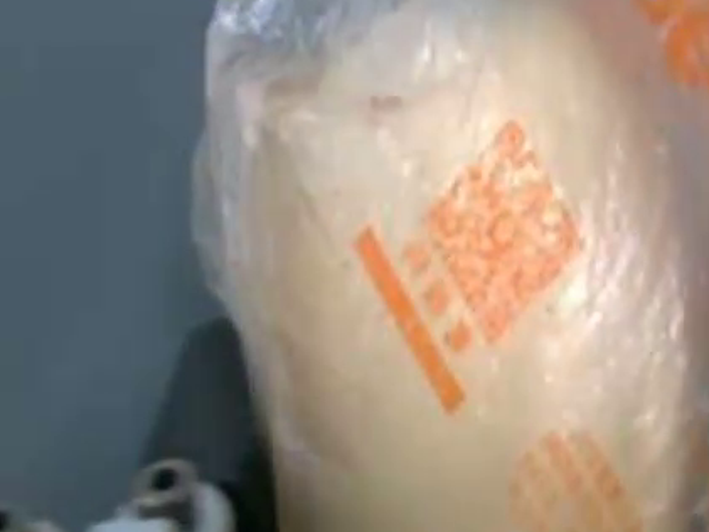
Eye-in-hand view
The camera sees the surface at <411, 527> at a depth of 89 mm.
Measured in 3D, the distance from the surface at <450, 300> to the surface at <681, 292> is 25 mm.
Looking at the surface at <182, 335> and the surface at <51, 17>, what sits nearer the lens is the surface at <182, 335>.
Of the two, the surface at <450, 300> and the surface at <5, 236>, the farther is the surface at <5, 236>.
